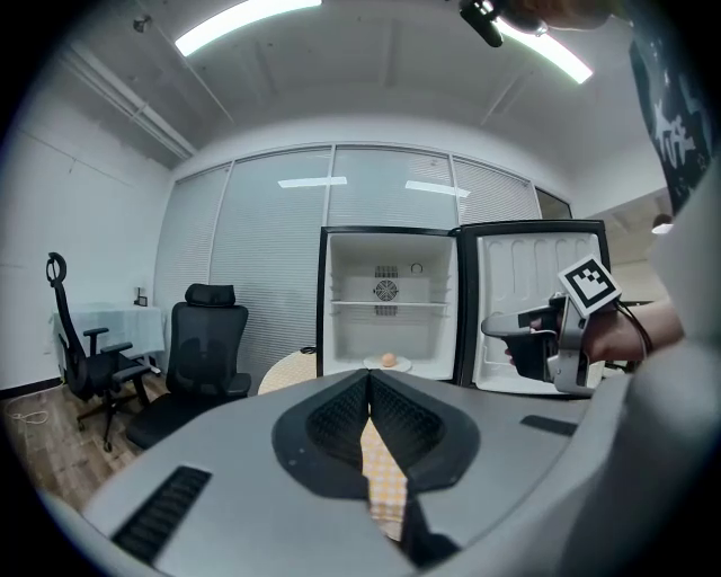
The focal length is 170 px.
Okay, point column 273, row 381 versus point column 388, row 331: which one's closer to the camera? Answer in a sentence.
Answer:
Point column 273, row 381 is closest.
Estimate the distance from the camera to point column 323, row 357. Tell me briefly.
Answer:
Maybe 45.9 centimetres.
Can you tell me whether point column 255, row 188 or point column 263, row 383 is closer to the camera? Tell me briefly.
Answer:
Closer: point column 263, row 383
Taking point column 453, row 321 as the reference, how far behind it is point column 246, row 211 in depth? Tell me briefly.
Answer:
Just about 82.0 centimetres.
What distance separates point column 323, row 357 from point column 246, row 211? Tell me briefly.
Answer:
Roughly 151.4 centimetres in a straight line.
